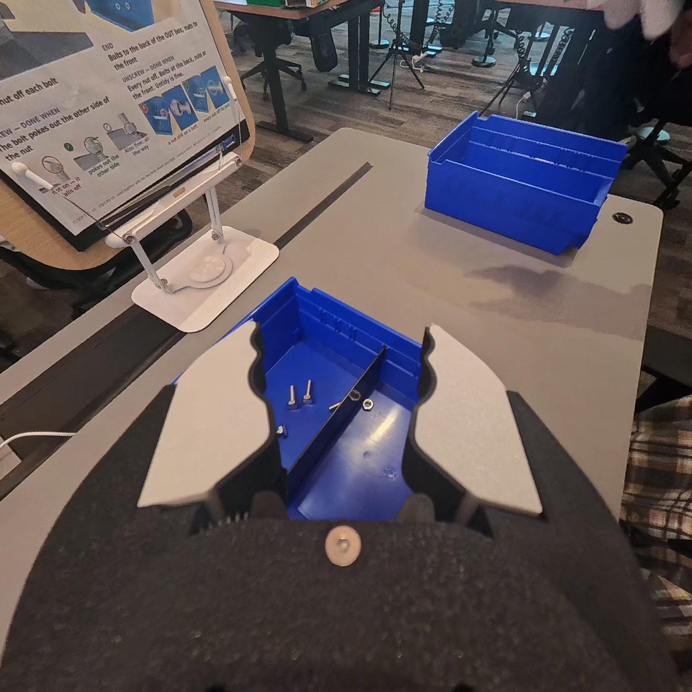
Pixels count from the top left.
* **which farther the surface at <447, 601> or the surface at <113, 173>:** the surface at <113, 173>
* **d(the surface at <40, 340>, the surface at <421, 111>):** 3120 millimeters
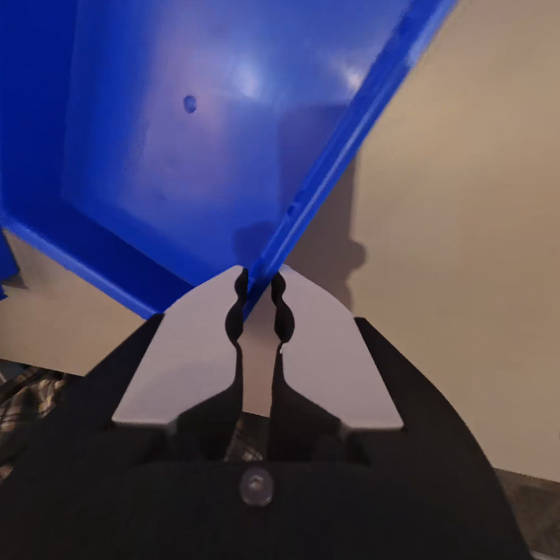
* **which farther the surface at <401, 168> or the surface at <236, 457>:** the surface at <236, 457>
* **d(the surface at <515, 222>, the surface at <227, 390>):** 199 millimeters
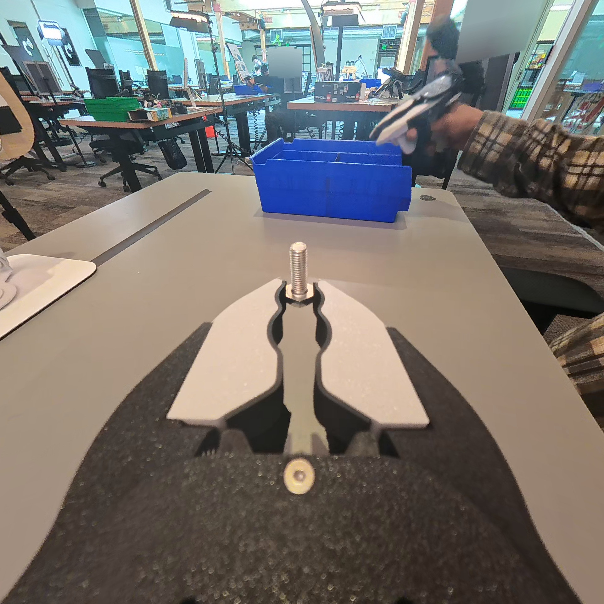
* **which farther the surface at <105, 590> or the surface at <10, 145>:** the surface at <10, 145>
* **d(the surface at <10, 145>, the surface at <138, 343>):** 283 millimeters
